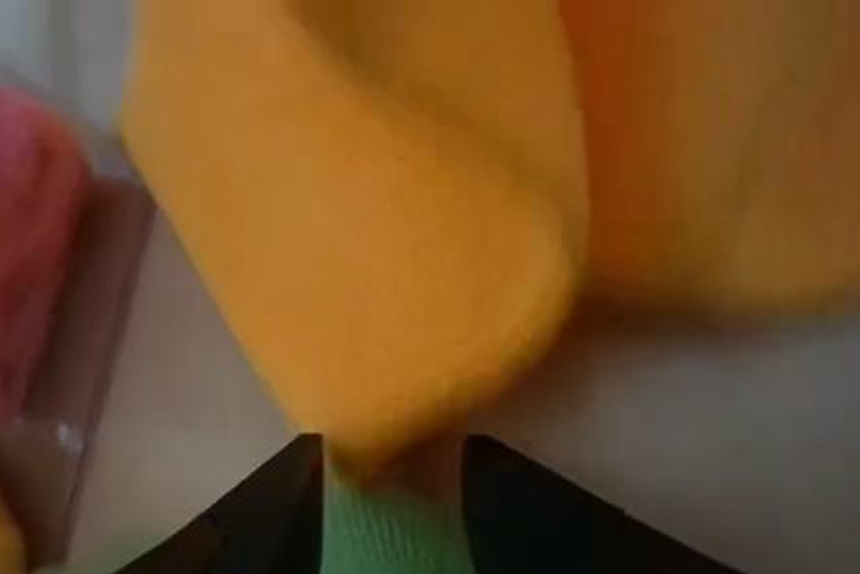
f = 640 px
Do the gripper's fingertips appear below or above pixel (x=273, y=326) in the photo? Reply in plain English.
In the photo, the gripper's fingertips are below pixel (x=273, y=326).
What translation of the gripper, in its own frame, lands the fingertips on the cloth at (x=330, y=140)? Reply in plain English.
1.3cm to the left, 5.3cm up and 2.0cm forward, relative to the hand.
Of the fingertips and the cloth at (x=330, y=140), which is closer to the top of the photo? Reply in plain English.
The cloth at (x=330, y=140) is nearer the top of the photo than the fingertips.
